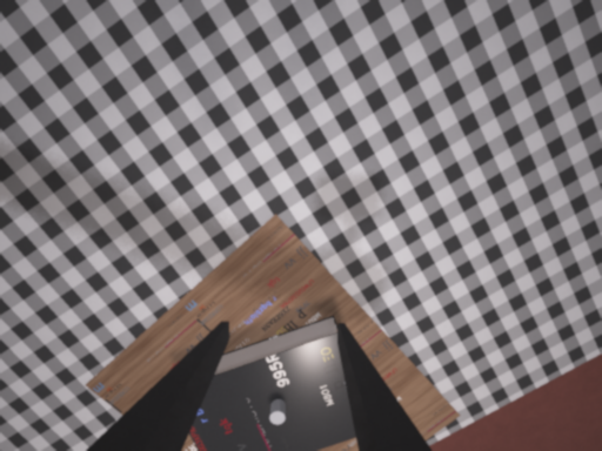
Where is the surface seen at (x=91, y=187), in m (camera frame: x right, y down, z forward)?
(-0.219, -0.040, 0.243)

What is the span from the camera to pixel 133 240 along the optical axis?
254mm

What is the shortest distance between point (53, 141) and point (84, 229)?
3.62 inches

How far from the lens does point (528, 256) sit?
0.892 ft

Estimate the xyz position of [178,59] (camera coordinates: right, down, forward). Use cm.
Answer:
(-11.9, -16.2, 22.6)

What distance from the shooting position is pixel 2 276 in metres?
0.256

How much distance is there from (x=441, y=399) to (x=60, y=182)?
511mm

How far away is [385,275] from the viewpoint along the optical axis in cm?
27.0

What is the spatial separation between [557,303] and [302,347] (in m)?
0.315

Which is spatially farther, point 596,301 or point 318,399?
point 596,301

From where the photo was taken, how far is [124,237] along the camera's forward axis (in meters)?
0.253

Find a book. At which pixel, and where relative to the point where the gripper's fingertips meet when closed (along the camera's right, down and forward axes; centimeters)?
(271, 377), offset (-2.2, 10.2, 11.4)

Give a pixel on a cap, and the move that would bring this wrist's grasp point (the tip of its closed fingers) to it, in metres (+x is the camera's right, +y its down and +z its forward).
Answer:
(278, 411), offset (-0.013, 0.131, 0.105)

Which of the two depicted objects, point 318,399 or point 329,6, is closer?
point 329,6

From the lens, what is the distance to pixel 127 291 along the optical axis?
263 mm

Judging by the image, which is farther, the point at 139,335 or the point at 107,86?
the point at 139,335

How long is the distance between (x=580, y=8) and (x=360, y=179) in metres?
0.269

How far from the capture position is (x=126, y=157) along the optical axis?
240 millimetres

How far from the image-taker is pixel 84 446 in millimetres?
296
